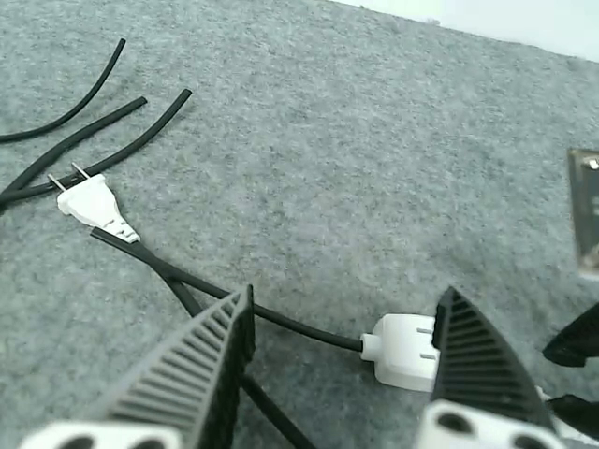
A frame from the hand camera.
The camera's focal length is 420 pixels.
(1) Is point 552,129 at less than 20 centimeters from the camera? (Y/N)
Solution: N
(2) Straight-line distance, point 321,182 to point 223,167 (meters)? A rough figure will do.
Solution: 0.05 meters
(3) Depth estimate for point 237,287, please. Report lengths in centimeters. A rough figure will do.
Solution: 18 centimeters
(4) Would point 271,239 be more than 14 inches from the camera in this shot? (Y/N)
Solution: N
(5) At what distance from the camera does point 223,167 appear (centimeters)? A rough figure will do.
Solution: 21 centimeters
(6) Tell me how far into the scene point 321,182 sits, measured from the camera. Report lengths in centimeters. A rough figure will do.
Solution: 22 centimeters
